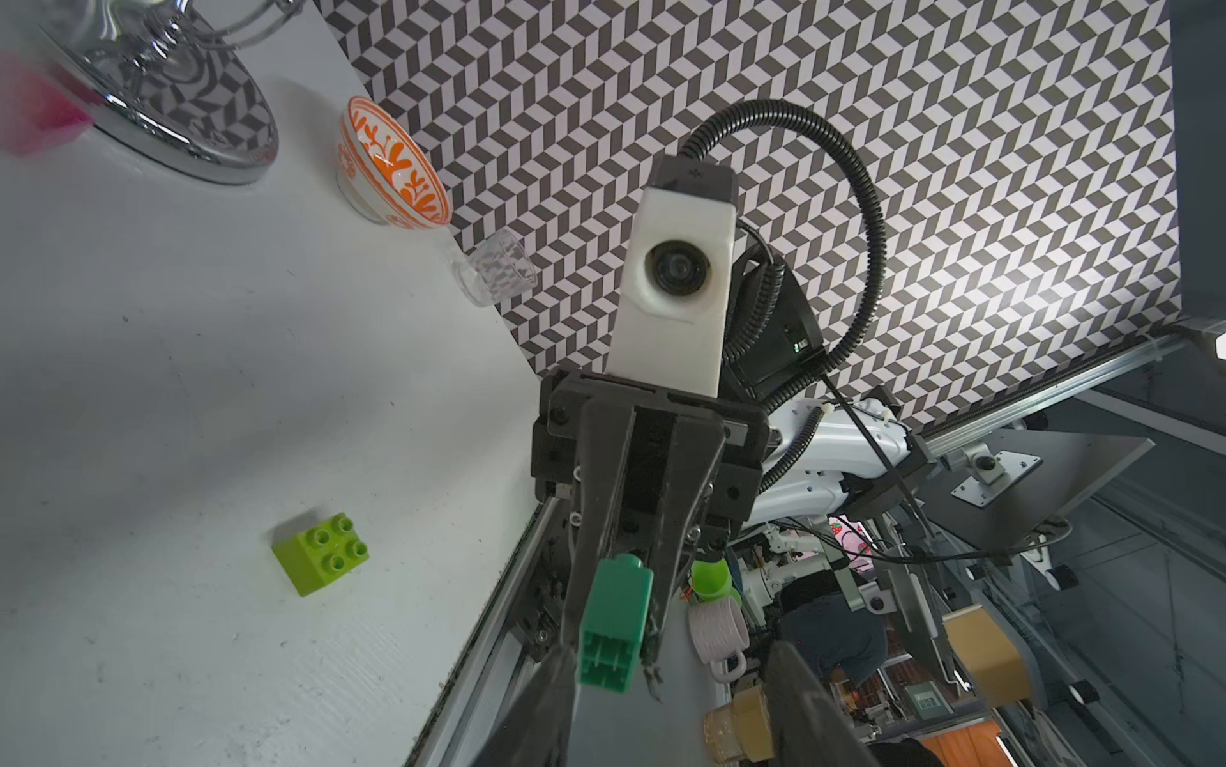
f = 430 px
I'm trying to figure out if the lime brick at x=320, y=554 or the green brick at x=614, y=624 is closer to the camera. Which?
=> green brick
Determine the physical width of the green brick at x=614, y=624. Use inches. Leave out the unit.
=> 0.7
